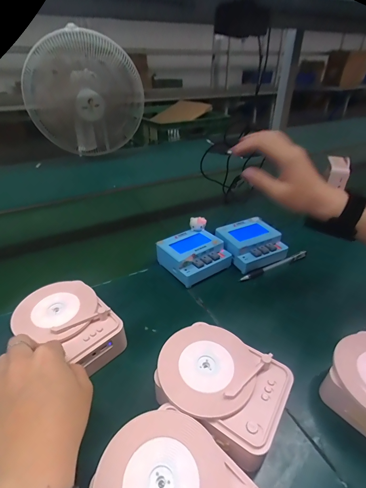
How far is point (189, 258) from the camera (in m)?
0.463
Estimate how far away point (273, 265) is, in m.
0.488
